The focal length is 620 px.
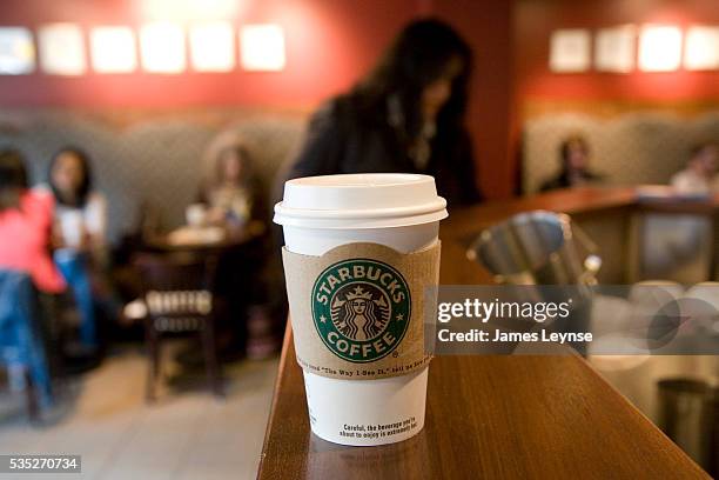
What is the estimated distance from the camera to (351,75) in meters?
5.68

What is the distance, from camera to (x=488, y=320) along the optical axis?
1.04 metres

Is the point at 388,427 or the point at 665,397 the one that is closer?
the point at 388,427

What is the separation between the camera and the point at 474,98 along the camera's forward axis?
537cm

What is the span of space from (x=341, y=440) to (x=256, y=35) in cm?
545

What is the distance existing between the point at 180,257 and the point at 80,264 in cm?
86

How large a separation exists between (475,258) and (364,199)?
1.14 meters

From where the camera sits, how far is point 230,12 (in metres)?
5.64

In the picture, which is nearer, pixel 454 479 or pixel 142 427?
pixel 454 479

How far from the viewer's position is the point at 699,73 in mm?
6629

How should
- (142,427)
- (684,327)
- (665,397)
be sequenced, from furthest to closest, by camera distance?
(142,427) → (665,397) → (684,327)

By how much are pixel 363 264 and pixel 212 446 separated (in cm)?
298

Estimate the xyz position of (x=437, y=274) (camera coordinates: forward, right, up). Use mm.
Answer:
(742, 94, -42)

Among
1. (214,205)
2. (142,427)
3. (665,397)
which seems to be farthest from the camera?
(214,205)

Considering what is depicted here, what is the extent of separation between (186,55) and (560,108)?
3.85 metres

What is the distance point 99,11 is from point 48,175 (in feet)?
5.25

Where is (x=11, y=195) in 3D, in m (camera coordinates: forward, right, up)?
(4.00, -2.26, 0.29)

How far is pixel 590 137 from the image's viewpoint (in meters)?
6.55

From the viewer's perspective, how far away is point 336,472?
653 millimetres

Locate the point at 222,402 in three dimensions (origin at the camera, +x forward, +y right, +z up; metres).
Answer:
(3.92, -0.87, -1.03)

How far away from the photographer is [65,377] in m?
4.22

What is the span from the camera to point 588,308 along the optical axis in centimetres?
127
